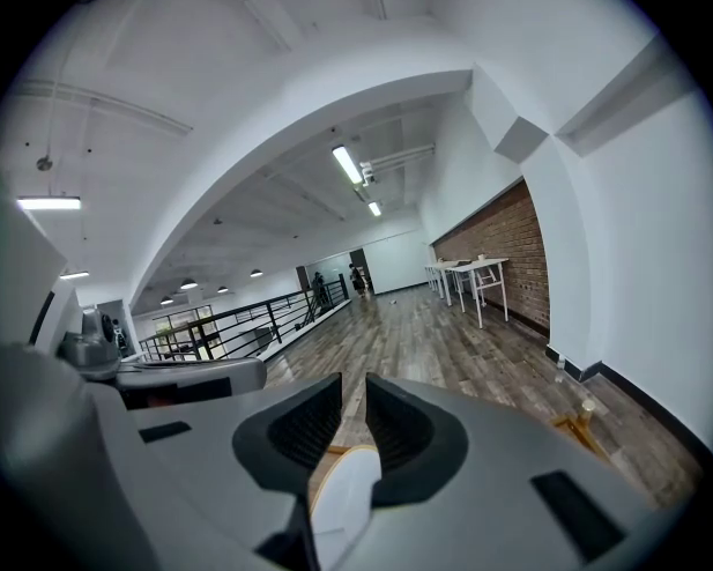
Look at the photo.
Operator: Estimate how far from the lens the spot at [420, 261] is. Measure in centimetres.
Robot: 514.6 cm
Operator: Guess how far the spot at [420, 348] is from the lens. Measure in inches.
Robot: 74.1 in
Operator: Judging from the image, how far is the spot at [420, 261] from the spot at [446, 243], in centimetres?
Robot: 118.1 cm
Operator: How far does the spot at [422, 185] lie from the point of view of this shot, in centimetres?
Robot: 407.0 cm
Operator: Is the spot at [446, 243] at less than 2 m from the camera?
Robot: Nope
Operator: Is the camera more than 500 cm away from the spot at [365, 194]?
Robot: Nope
